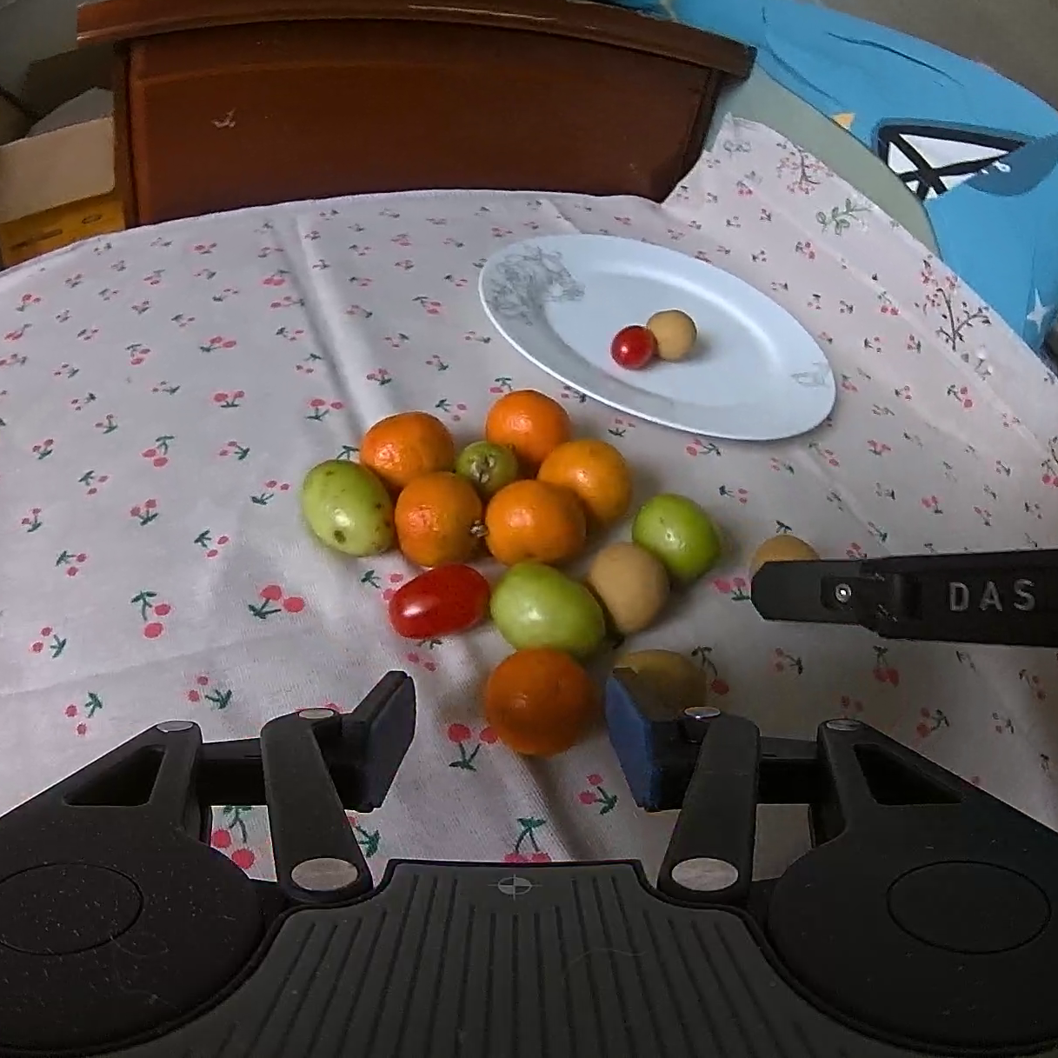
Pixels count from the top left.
Based on this photo, what's the distance between the small red tomato at x=634, y=348 and the white plate at x=760, y=381, in centimeters? A rough figure will do. Tell me briefly. Answer: 8 cm or so.
How wide must the gripper open to fit around the orange, in centimeters? A rough figure will do. Tell me briefly. Answer: I'd put it at 3 cm.
Order the cardboard box and the tan fruit by distance to the camera: which is closest? Tell me briefly. Answer: The tan fruit is the nearer one.
Determine whether the brown wooden cabinet or the blue cushion is closer to the camera. Tell me briefly. Answer: The blue cushion is the nearer one.
